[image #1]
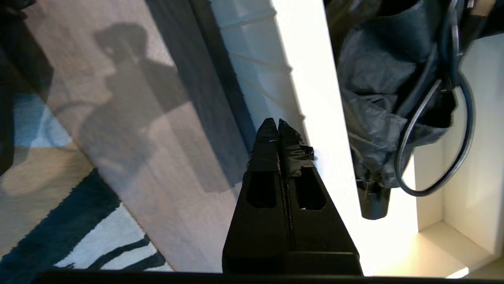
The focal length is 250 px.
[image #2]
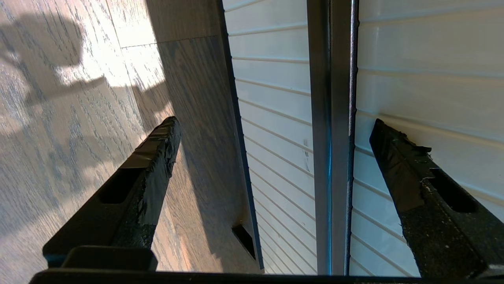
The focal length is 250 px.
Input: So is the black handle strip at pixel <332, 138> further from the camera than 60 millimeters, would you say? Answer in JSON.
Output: {"value": true}
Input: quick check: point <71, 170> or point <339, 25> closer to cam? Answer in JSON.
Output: {"value": "point <339, 25>"}
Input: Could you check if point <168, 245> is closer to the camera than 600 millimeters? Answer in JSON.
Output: {"value": true}
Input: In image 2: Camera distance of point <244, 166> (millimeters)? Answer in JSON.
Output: {"value_mm": 303}
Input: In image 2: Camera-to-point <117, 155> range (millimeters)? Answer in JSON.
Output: {"value_mm": 331}
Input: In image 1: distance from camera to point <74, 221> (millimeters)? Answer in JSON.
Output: {"value_mm": 508}
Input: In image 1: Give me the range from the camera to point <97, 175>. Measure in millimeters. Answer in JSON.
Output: {"value_mm": 491}
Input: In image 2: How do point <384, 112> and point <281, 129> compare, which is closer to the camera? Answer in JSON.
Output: {"value": "point <384, 112>"}
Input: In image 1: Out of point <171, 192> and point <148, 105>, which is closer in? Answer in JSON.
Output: {"value": "point <148, 105>"}
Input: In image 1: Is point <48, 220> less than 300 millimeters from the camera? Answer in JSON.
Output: {"value": false}
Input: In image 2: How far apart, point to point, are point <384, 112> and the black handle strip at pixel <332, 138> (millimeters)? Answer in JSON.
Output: {"value_mm": 30}
